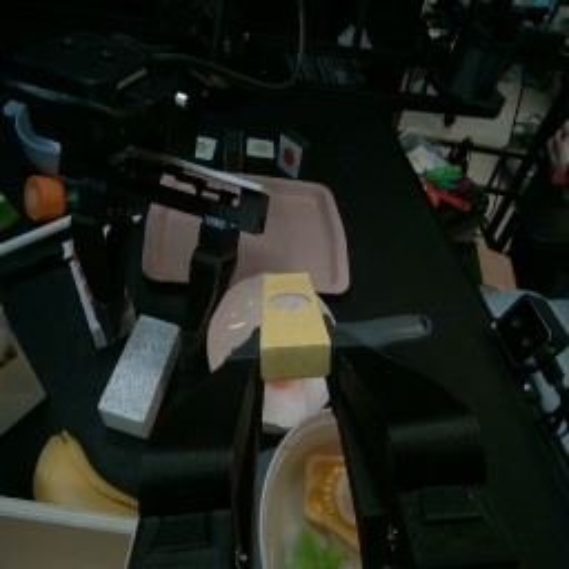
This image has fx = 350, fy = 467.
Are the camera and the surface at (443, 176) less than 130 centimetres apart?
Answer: yes
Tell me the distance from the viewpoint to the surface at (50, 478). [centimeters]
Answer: 21.7
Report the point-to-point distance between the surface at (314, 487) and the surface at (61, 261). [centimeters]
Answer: 28.8
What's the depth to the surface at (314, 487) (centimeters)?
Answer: 24.6
